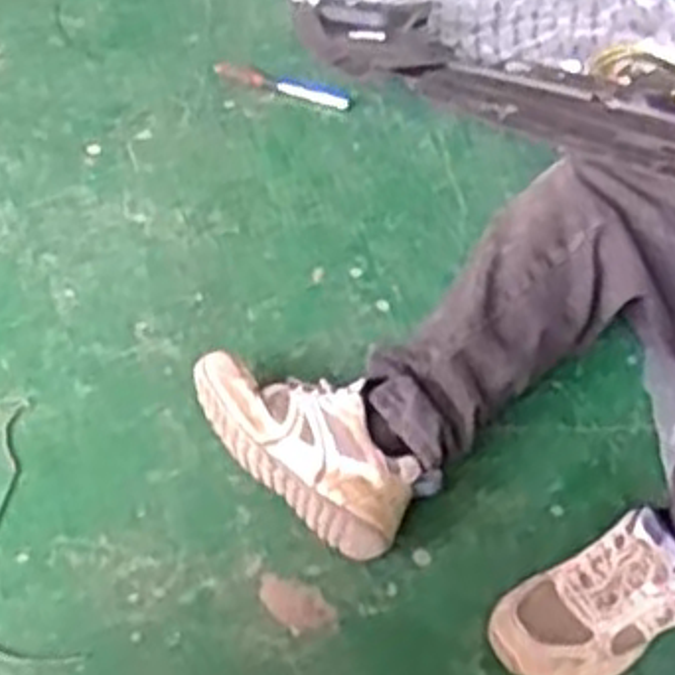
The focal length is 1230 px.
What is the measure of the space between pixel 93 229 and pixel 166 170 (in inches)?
5.55

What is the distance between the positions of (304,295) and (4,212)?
1.315ft

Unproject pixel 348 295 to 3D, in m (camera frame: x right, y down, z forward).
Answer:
(0.013, -0.051, 1.474)

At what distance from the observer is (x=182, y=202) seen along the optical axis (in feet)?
5.162

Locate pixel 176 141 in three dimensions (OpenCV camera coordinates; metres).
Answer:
(-0.219, -0.267, 1.657)

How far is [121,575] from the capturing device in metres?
1.213

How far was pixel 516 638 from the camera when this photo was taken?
1.160 metres

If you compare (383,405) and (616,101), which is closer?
(383,405)

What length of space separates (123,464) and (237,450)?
0.131 metres

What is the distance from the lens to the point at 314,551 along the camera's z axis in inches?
49.46

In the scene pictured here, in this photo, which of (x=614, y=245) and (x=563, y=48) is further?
(x=563, y=48)

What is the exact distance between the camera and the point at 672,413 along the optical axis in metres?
1.393

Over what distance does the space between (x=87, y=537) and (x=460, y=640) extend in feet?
1.238

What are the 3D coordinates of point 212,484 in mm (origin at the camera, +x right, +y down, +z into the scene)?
(-130, 152, 1288)

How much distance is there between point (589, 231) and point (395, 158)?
390mm

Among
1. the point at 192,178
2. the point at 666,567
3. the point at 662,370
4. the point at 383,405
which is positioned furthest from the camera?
the point at 192,178

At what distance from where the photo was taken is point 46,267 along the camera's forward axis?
4.866 feet

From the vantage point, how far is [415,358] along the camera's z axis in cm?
126.1

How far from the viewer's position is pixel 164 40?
1.794 m

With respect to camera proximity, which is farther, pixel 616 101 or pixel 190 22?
pixel 190 22

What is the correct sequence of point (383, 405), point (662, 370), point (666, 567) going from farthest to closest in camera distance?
point (662, 370)
point (383, 405)
point (666, 567)

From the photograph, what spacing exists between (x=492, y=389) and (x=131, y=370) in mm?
405

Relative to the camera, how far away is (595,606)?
1151mm
